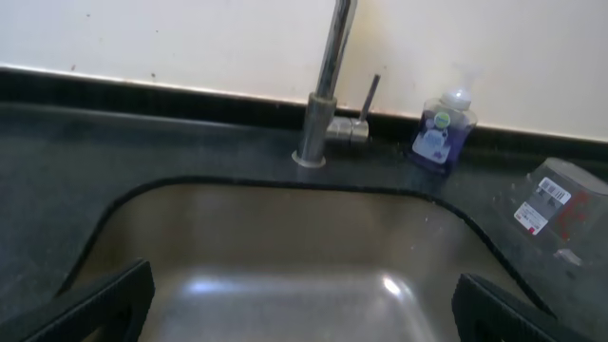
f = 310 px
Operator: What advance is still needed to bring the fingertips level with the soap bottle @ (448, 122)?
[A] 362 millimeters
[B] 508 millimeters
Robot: A
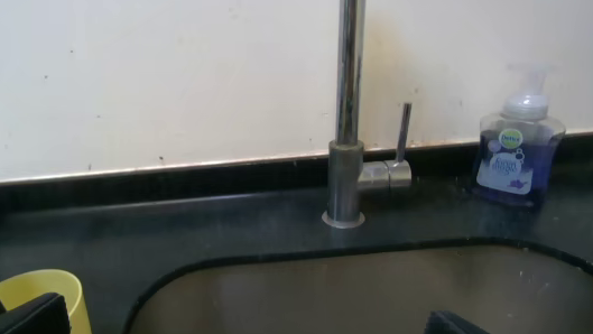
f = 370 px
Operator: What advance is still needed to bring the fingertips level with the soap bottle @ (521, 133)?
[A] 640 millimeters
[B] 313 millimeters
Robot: B
